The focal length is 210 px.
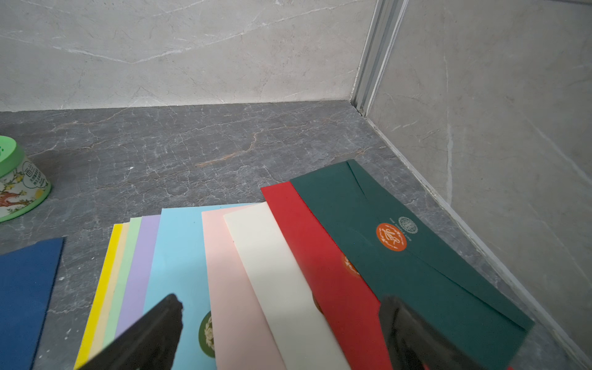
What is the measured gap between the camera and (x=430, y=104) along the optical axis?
0.309 metres

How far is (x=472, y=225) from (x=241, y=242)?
0.949 ft

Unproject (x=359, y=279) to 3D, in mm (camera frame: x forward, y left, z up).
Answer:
(191, -68, -81)

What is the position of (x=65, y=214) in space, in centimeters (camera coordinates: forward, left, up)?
(21.9, 23.4, -2.8)

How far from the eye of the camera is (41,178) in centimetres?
22.9

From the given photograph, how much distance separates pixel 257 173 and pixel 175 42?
0.266m

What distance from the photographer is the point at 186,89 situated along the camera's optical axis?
39.4 cm

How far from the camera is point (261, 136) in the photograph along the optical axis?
13.51 inches

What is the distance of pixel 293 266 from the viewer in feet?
0.645

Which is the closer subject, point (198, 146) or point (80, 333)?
point (80, 333)

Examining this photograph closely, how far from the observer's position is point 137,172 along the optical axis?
0.267 m

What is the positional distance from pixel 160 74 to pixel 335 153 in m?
0.338

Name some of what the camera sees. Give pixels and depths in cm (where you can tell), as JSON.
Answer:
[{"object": "dark green envelope", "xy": [416, 255], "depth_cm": 21.4}, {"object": "fanned sealed envelopes", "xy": [179, 255], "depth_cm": 19.4}, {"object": "green jar", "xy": [15, 186]}]

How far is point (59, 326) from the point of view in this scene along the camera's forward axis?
154 mm

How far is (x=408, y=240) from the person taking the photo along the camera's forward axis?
0.740 feet

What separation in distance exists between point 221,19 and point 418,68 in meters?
0.325

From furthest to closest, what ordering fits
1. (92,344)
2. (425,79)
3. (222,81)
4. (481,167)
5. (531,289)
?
(222,81)
(425,79)
(481,167)
(531,289)
(92,344)

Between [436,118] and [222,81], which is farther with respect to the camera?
[222,81]
